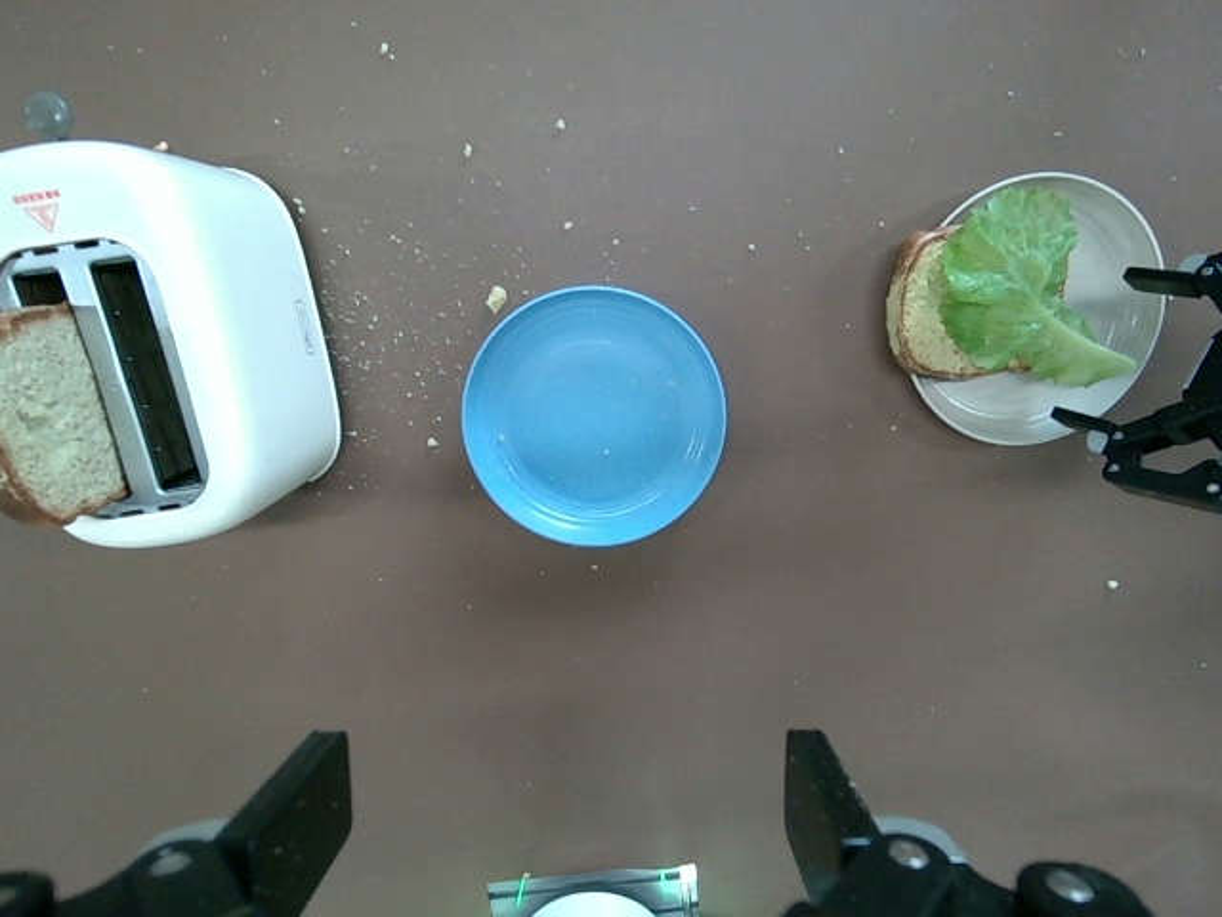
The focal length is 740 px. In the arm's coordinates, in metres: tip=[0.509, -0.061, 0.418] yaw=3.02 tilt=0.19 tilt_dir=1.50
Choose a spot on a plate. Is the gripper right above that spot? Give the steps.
Plate: at (592, 396)
Going straight down, the gripper lands at: (598, 398)
Gap right in the image ≈ -0.004 m
Gap up in the image ≈ 0.002 m
Image right, in the arm's axes = (cos(yaw), sin(yaw)) = (cos(3.02), sin(3.02)) = (-0.993, 0.121)
Image up, in the arm's axes = (-sin(yaw), cos(yaw)) = (-0.121, -0.993)
Move = gap right × image right + gap up × image up = -0.004 × (-0.993, 0.121) + 0.002 × (-0.121, -0.993) = (0.004, -0.002) m
New position = tip + move = (0.509, -0.061) + (0.004, -0.002) = (0.513, -0.063) m
Distance to move = √(0.004² + (-0.002)²) = 0.004 m
Lined up (within 0.02 m)? 0.004 < 0.02, so yes
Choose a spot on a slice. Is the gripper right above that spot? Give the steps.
Slice: at (62, 472)
Going straight down, the gripper lands at: (598, 398)
Gap right in the image ≈ -0.273 m
Gap up in the image ≈ 0.003 m
Image right, in the arm's axes = (cos(yaw), sin(yaw)) = (cos(3.02), sin(3.02)) = (-0.993, 0.121)
Image up, in the arm's axes = (-sin(yaw), cos(yaw)) = (-0.121, -0.993)
Move = gap right × image right + gap up × image up = -0.273 × (-0.993, 0.121) + 0.003 × (-0.121, -0.993) = (0.271, -0.036) m
New position = tip + move = (0.509, -0.061) + (0.271, -0.036) = (0.780, -0.097) m
Distance to move = √(0.271² + (-0.036)²) = 0.273 m
Lined up (within 0.02 m)? 0.273 ≥ 0.02, so no
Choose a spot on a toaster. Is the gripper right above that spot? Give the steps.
Toaster: at (176, 258)
Going straight down, the gripper lands at: (598, 398)
Gap right in the image ≈ -0.220 m
Gap up in the image ≈ 0.108 m
Image right, in the arm's axes = (cos(yaw), sin(yaw)) = (cos(3.02), sin(3.02)) = (-0.993, 0.121)
Image up, in the arm's axes = (-sin(yaw), cos(yaw)) = (-0.121, -0.993)
Move = gap right × image right + gap up × image up = -0.220 × (-0.993, 0.121) + 0.108 × (-0.121, -0.993) = (0.205, -0.134) m
New position = tip + move = (0.509, -0.061) + (0.205, -0.134) = (0.714, -0.195) m
Distance to move = √(0.205² + (-0.134)²) = 0.245 m
Lined up (within 0.02 m)? 0.245 ≥ 0.02, so no
